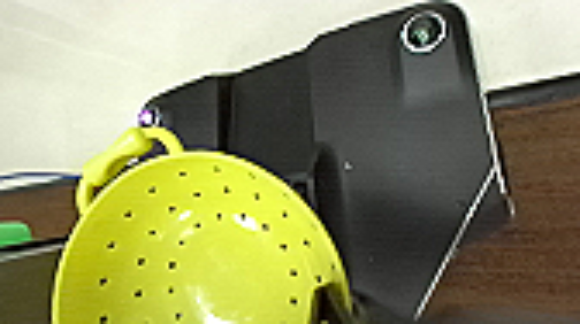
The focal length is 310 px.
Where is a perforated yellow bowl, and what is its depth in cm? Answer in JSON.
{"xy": [201, 246], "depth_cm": 15.5}
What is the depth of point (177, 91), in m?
0.647
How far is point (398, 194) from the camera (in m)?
0.407
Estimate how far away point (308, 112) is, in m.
0.521
